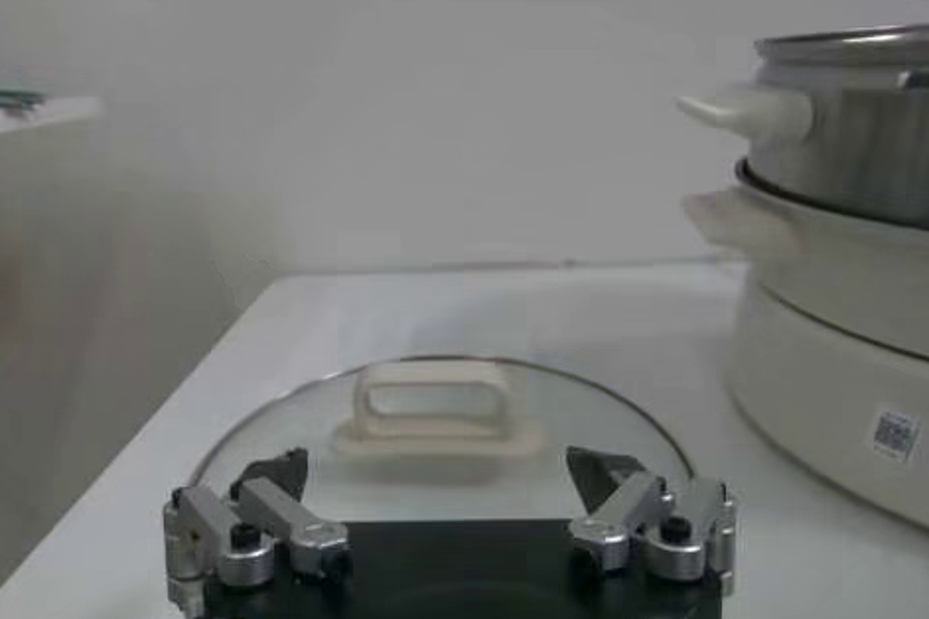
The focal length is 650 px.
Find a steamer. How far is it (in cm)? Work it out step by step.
Location: (874, 361)
Edge pixels: (855, 32), (855, 495)
Apparent size = 495 - 32 = 463 px
Actual size ≈ 21.4 cm
Depth = focal length · actual size / apparent size = 650 · 21.4 / 463 = 30.0 cm
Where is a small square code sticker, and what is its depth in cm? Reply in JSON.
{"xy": [894, 432], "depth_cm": 28.9}
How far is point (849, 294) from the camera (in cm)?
29.8
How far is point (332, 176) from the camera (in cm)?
67.8
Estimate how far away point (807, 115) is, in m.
0.30
